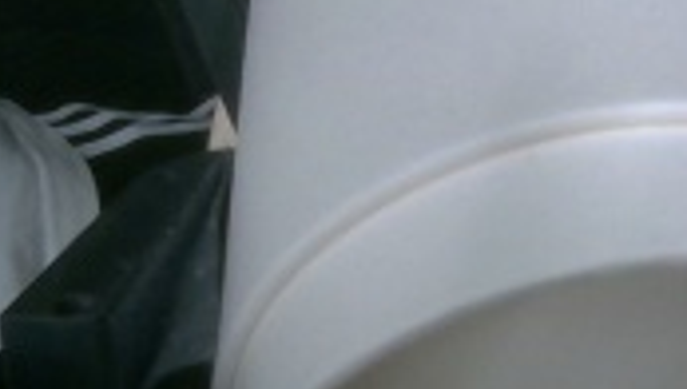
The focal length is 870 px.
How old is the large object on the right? The photo doesn't show its age, so I can't tell.
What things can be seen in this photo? There's a large white object with a curved ridge, some dark material that looks like fabric, a pale grey rounded shape, some light stripes on black and a small pale pointed shape.
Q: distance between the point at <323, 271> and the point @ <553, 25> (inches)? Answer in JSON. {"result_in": 1}
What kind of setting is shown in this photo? It's a blurry close-up with a dark background on the left, and the wider setting isn't clear.
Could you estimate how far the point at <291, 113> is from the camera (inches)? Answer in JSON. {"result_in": 3}
